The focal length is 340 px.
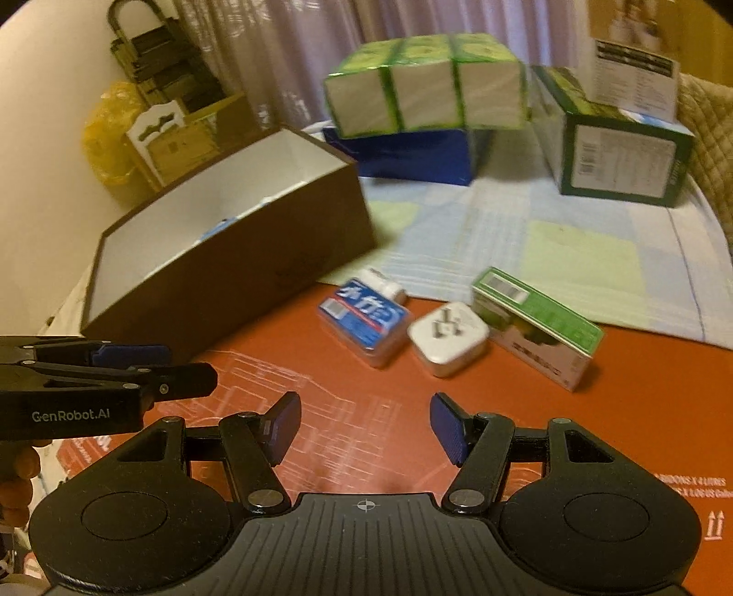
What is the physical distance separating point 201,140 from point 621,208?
1.23 metres

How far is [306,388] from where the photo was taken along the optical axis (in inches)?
12.24

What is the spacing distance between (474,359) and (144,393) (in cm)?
25.4

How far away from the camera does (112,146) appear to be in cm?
104.0

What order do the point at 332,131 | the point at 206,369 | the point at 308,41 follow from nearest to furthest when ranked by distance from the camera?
the point at 206,369, the point at 332,131, the point at 308,41

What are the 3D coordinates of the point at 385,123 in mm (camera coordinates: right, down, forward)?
(26, -250, 394)

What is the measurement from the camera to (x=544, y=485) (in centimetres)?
5.7

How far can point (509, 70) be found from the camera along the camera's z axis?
295mm

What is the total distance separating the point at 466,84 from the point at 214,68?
186.1 centimetres

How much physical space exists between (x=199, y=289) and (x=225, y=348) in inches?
3.10

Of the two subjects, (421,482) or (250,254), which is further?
(250,254)

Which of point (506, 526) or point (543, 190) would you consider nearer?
point (506, 526)

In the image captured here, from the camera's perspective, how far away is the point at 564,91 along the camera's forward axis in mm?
336

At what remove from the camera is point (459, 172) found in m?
0.43

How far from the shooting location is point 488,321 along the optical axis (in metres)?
0.28

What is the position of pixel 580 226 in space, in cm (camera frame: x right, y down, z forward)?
(26.5, -11.0, 35.1)

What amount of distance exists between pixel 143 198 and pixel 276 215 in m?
1.50

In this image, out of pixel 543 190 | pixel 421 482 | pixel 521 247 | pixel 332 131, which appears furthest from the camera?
pixel 332 131

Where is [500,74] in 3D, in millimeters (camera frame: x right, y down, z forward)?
(157, -282, 302)

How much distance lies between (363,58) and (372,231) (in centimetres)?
26.7

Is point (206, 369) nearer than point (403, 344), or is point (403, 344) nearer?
point (206, 369)

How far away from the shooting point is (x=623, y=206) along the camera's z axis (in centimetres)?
35.4

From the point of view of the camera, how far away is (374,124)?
398 mm
